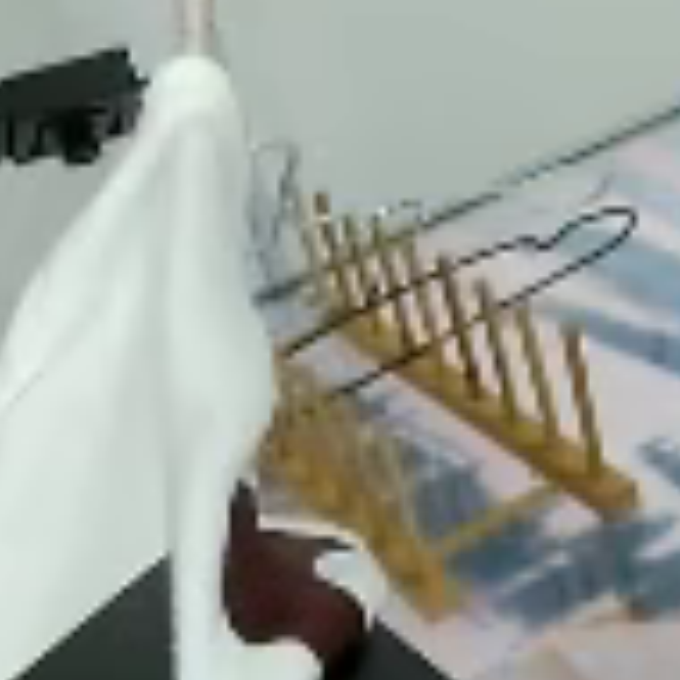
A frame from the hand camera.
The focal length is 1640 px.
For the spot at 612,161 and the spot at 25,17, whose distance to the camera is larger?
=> spot at 612,161
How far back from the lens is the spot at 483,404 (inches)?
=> 40.0
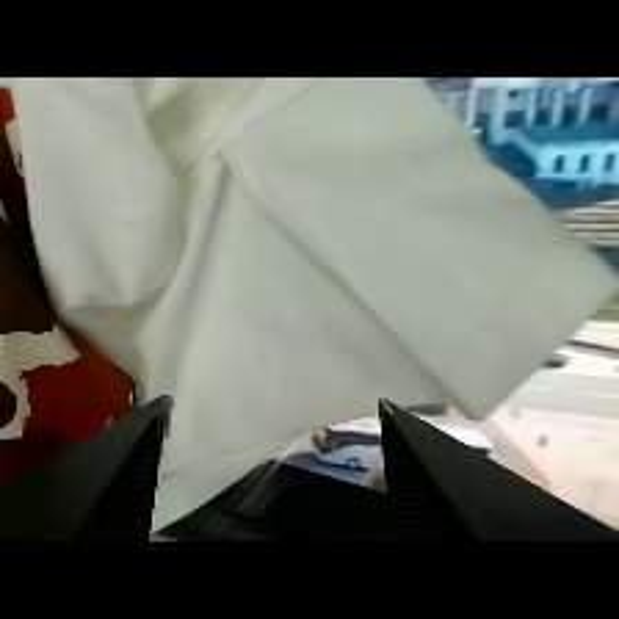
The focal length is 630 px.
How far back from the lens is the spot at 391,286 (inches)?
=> 9.7
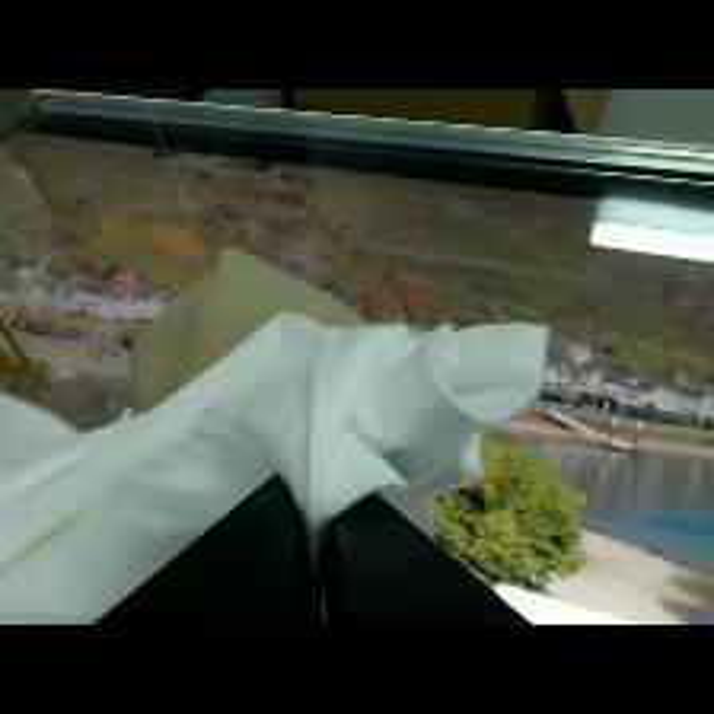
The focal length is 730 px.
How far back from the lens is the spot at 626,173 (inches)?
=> 35.9
